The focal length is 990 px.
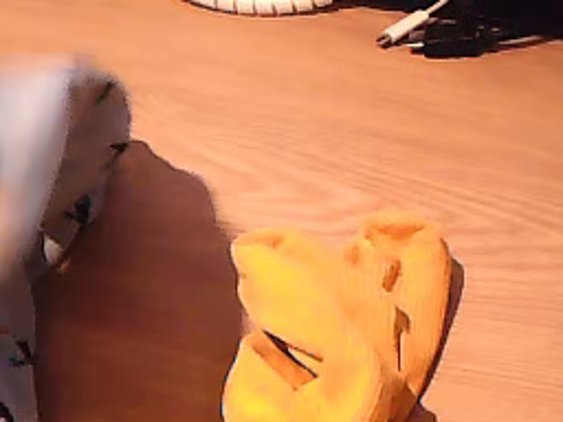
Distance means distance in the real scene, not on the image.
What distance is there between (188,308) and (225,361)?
0.036 meters

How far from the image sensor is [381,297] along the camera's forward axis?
1.279 feet

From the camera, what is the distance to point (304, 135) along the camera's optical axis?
0.513 meters

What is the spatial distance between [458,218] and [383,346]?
10.0 cm

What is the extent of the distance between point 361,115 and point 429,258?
0.438 ft

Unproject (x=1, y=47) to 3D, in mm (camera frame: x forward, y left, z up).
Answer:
(602, 161, 93)

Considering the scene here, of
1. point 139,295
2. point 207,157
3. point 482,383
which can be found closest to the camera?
point 482,383

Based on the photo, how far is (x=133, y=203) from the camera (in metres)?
0.490

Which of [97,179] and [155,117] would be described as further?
[155,117]

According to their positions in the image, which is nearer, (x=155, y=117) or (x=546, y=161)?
(x=546, y=161)

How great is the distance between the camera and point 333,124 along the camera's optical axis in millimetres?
516

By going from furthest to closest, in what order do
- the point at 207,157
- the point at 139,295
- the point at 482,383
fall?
1. the point at 207,157
2. the point at 139,295
3. the point at 482,383

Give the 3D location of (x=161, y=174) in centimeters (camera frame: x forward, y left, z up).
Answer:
(50.3, 5.9, 1.8)

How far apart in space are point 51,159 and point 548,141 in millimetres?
263

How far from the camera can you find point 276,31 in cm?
58.2

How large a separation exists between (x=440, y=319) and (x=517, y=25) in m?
0.220

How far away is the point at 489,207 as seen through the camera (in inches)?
18.01

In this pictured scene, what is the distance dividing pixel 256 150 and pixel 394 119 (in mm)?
73

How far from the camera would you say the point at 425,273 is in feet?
1.318

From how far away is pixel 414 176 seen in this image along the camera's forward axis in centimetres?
47.9

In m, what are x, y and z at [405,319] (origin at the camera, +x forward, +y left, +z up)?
(0.390, -0.049, -0.043)

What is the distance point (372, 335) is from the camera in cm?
37.9
